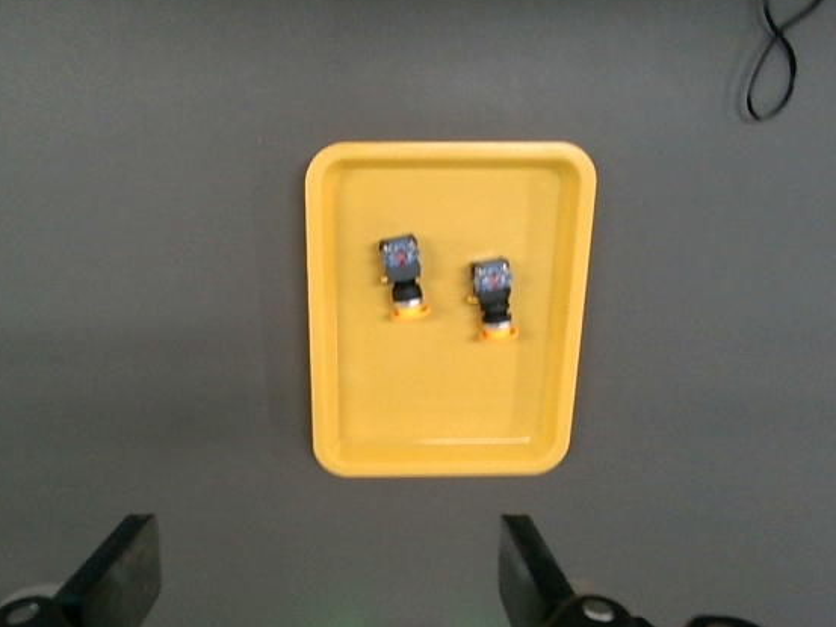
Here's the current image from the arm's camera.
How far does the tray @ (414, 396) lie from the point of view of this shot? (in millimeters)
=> 617 millimeters from the camera.
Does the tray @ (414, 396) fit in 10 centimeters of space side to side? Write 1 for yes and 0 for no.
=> 0
